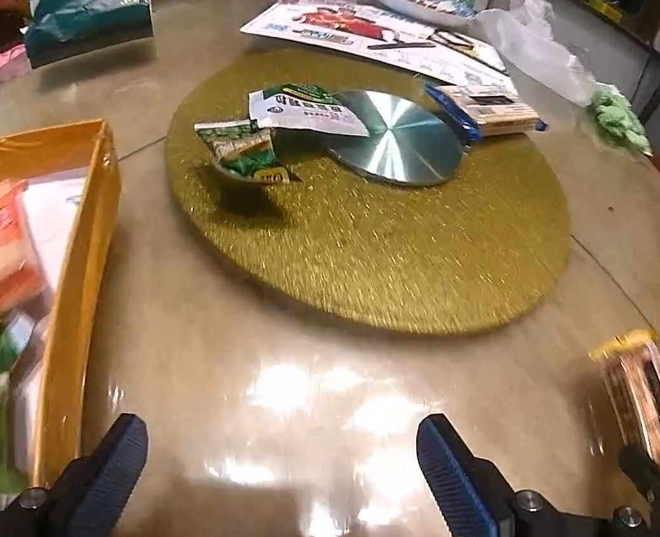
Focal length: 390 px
- Locate an orange tray and estimate the distance from the camera (centimetres). If it isn't there, say "missing".
- x=96, y=226, 16cm
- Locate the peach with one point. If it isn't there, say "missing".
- missing
- Find the depth of the green packet located at x=246, y=150. Round it. If it isn't there, say "missing".
- 20cm
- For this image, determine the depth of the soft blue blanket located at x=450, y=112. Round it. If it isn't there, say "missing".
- missing
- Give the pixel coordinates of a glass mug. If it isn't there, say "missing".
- missing
